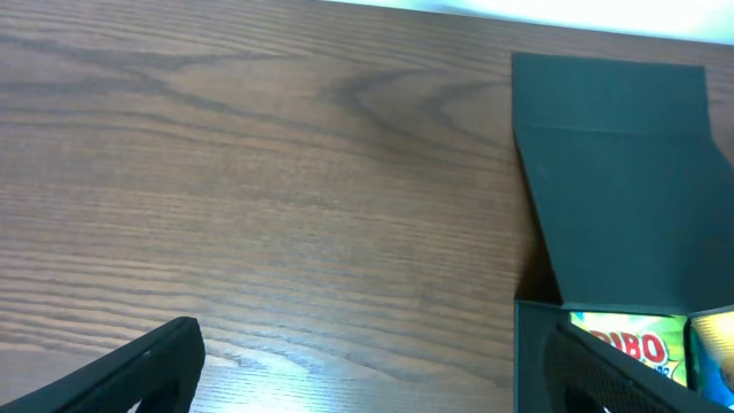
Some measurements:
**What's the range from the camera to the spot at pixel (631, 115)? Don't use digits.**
three hundred sixty-eight millimetres

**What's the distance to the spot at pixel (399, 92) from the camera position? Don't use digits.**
three hundred sixty-two millimetres

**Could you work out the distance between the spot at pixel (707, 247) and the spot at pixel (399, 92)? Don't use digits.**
two hundred eighty-five millimetres

